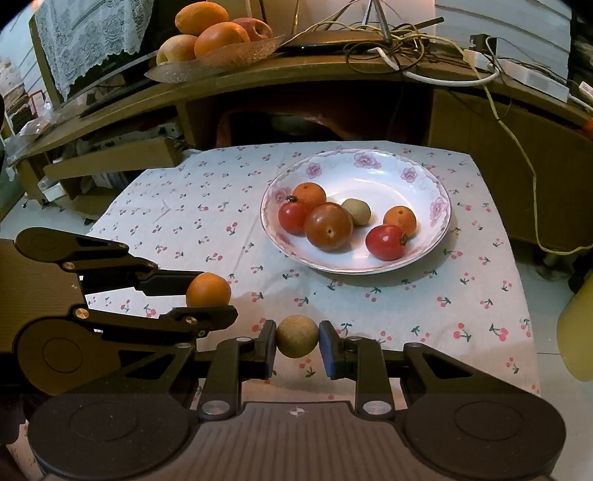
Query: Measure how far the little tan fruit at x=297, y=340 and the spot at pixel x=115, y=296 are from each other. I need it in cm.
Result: around 24.3 cm
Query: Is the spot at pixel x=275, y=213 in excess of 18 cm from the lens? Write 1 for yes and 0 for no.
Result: 1
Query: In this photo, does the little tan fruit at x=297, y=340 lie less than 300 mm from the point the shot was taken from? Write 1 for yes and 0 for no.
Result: 1
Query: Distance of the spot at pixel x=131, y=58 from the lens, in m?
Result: around 0.482 m
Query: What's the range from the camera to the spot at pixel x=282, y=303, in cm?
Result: around 22.7 cm
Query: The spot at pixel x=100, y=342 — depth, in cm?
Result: around 8.9 cm
